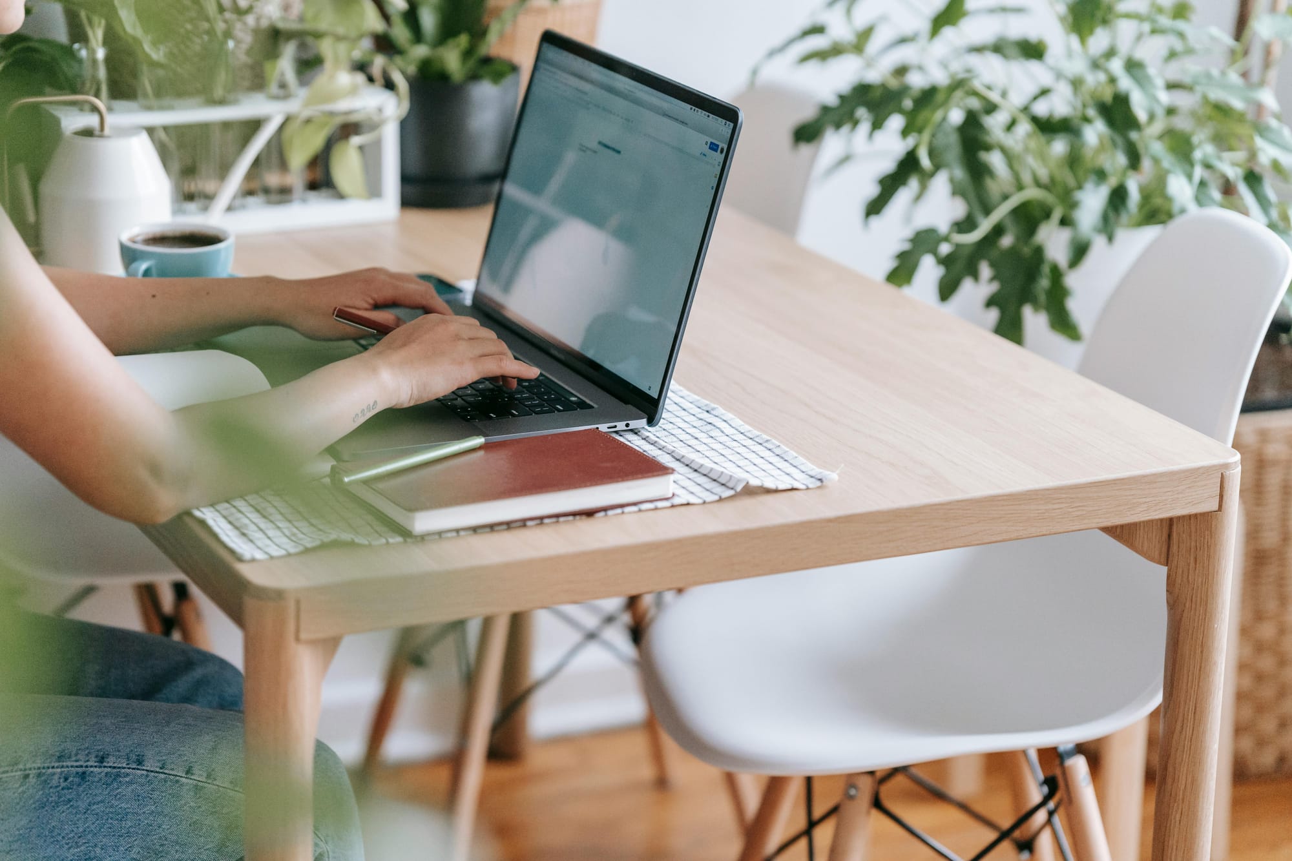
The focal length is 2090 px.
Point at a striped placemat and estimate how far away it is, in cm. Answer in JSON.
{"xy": [673, 441], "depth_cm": 137.7}
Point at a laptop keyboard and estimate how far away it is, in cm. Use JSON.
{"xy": [504, 400], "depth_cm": 140.4}
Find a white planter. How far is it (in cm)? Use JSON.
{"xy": [1077, 282], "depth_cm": 221.4}
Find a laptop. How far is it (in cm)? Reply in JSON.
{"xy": [583, 252], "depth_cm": 150.6}
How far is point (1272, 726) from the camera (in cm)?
227.5
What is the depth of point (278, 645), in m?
1.166
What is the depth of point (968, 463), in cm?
136.4
